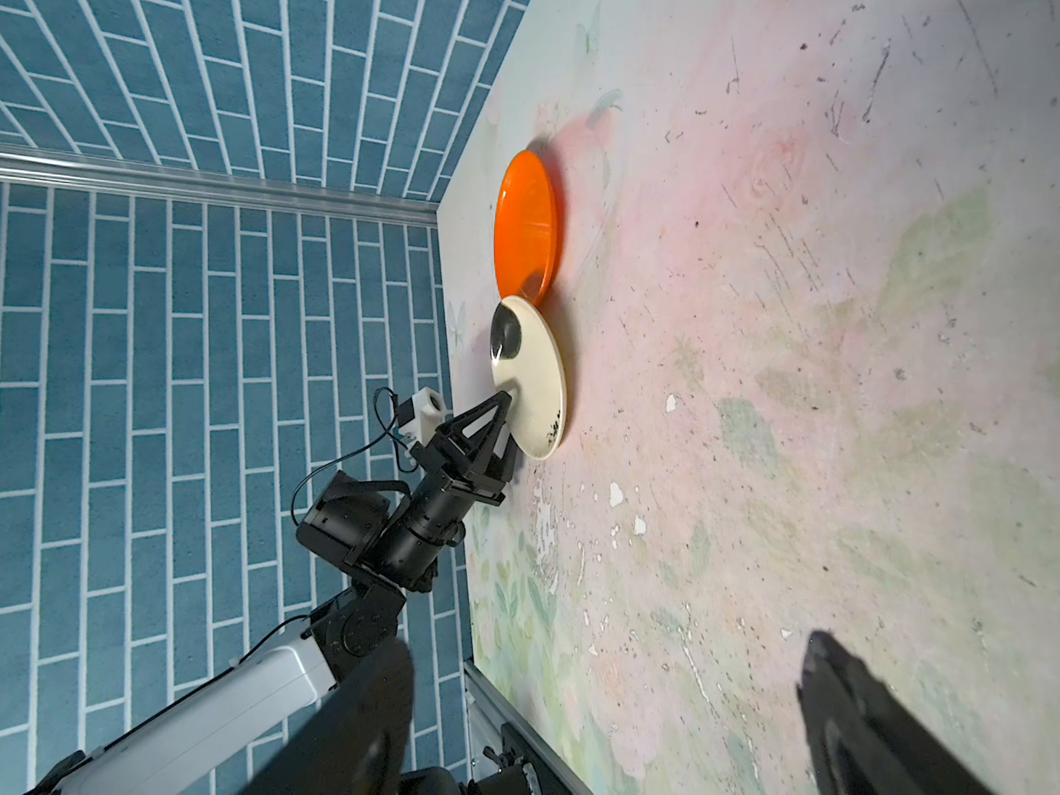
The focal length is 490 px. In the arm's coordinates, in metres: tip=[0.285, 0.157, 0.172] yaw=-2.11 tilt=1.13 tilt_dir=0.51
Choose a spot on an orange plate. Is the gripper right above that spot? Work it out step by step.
Orange plate: pixel (525, 216)
Spot straight below the gripper: (990, 533)
Gap right in the image ≈ -0.379 m
Gap up in the image ≈ 0.203 m
Image right, in the arm's axes = (cos(yaw), sin(yaw)) = (cos(-2.11), sin(-2.11)) = (-0.513, -0.858)
Image up, in the arm's axes = (-sin(yaw), cos(yaw)) = (0.858, -0.513)
Move = gap right * image right + gap up * image up = -0.379 * (-0.513, -0.858) + 0.203 * (0.858, -0.513) = (0.369, 0.221) m
New position = tip + move = (0.285, 0.157) + (0.369, 0.221) = (0.654, 0.378) m
Length of the move = sqrt(0.369^2 + 0.221^2) = 0.430 m
Lined up (within 0.02 m)? 0.430 >= 0.02, so no
